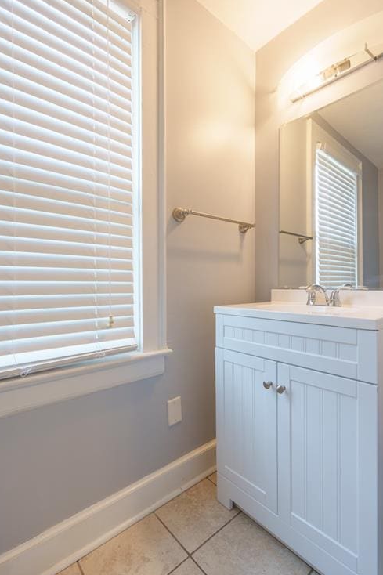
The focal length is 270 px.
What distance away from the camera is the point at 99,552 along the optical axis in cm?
93

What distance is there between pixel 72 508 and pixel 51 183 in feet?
3.50

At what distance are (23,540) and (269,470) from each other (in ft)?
2.59

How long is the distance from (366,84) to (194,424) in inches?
65.0

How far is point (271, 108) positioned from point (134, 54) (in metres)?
0.78

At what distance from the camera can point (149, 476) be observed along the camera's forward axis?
111 centimetres

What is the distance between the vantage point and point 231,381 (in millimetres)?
1047

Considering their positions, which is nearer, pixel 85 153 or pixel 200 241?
pixel 85 153

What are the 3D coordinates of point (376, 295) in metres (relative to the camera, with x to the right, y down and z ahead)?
(0.74, 0.03, 1.08)

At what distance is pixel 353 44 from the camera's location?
114 centimetres

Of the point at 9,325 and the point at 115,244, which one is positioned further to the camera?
the point at 115,244

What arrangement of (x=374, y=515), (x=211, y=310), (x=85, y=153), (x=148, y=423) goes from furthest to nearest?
1. (x=211, y=310)
2. (x=148, y=423)
3. (x=85, y=153)
4. (x=374, y=515)

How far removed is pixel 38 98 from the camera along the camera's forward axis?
0.81m

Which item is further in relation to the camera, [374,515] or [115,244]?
[115,244]

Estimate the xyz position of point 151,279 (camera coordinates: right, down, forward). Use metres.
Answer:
(-0.16, -0.03, 1.09)

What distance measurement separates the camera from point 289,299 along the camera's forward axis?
138 centimetres

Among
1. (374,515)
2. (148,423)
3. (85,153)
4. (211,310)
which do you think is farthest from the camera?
(211,310)

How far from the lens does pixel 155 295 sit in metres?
1.10

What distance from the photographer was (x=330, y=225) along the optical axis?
1.25 m

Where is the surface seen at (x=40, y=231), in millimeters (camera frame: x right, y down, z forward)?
(-459, -170, 830)

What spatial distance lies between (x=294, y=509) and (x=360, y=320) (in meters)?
0.65

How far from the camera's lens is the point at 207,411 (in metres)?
1.34

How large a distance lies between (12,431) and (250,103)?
1.83 meters
